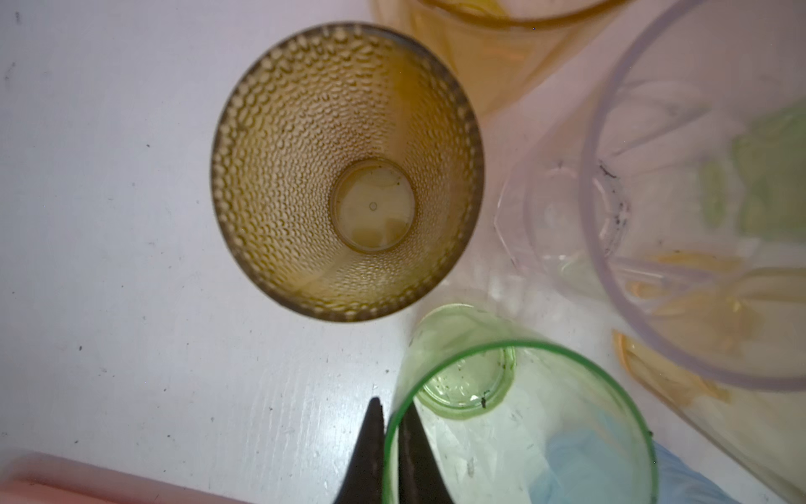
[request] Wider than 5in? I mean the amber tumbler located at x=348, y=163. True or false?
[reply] False.
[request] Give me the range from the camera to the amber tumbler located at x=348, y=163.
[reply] 14.2cm.
